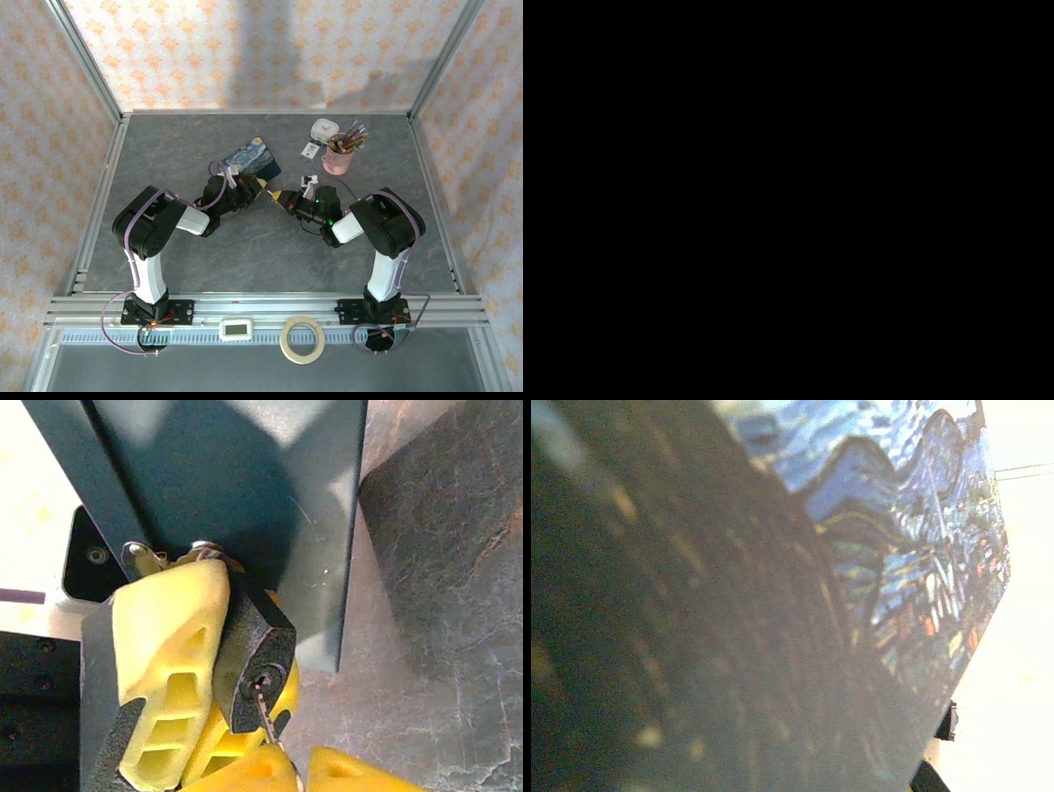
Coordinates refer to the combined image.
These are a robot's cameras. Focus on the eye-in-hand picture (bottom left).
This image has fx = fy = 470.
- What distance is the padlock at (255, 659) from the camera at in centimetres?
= 11.3
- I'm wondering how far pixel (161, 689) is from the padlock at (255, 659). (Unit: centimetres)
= 2.4
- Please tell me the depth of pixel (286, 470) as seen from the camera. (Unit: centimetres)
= 10.4
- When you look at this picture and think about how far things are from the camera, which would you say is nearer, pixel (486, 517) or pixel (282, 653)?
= pixel (282, 653)
